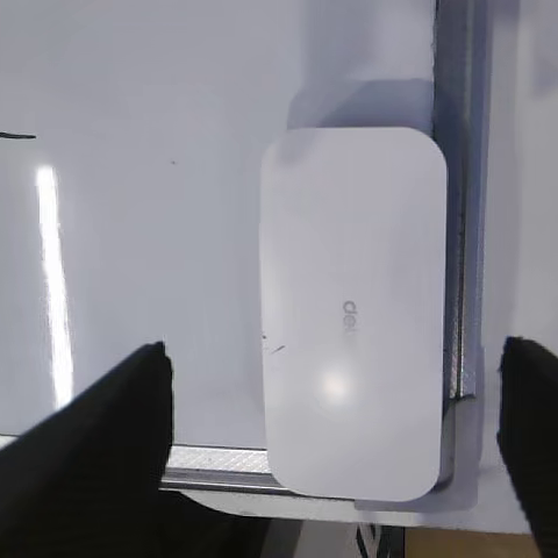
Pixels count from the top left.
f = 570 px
Does the ray from the fingers go within 0.4 inches of the eraser at (x=353, y=315)? True or false? false
